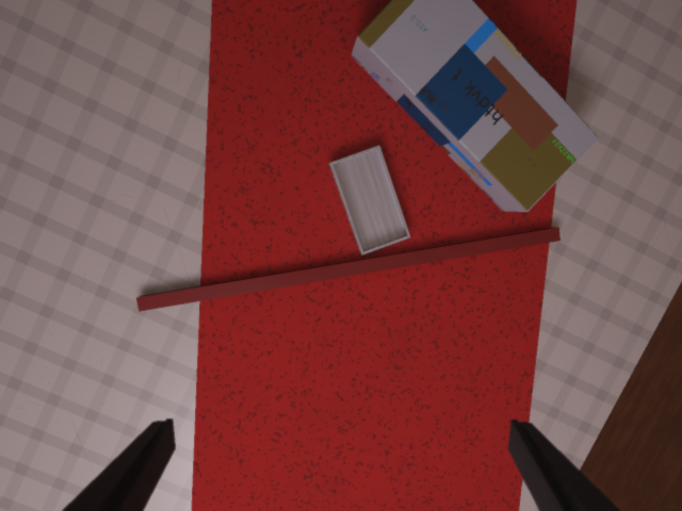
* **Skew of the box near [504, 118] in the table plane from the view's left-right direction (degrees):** 44°
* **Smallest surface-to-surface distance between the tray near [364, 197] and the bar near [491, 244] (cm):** 0.4cm
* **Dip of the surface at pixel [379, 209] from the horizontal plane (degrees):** 0°
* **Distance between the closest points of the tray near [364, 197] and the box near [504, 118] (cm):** 3.0cm
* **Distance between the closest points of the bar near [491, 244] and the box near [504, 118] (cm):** 1.7cm
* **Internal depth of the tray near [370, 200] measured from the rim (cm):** 0.8cm
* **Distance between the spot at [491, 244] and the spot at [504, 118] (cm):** 8.7cm
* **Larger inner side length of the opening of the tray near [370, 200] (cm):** 6.2cm
